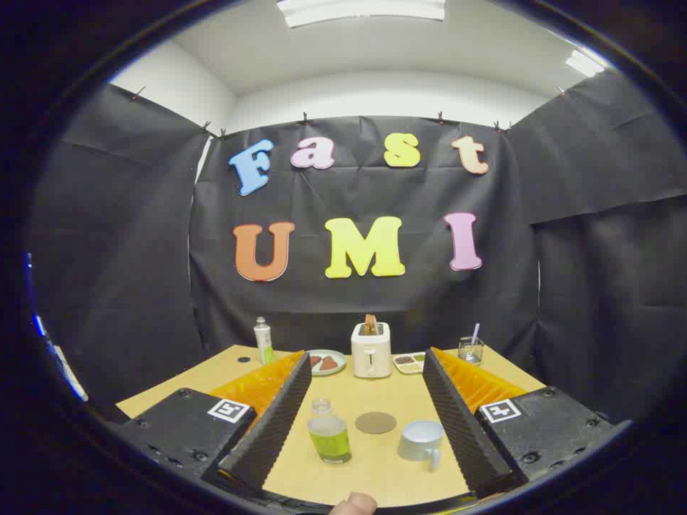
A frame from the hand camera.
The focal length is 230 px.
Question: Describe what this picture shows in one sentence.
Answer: A wide-angle view past two gripper jaws shows a light wooden table with kitchen items on it, in front of black cloth decorated with colourful letters.

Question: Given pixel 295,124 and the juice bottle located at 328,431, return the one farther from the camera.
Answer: pixel 295,124

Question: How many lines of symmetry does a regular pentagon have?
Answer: A regular pentagon has five lines of symmetry.

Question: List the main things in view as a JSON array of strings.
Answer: ["toaster", "bottle with green liquid", "second bottle", "mug", "round coaster", "plate with food", "divided tray", "glass with a stick in it", "table", "gripper jaws", "black cloth", "colourful letters", "ceiling lights"]

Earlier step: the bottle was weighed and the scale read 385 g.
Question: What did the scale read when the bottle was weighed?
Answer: 385 g

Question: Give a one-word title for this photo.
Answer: Tabletop

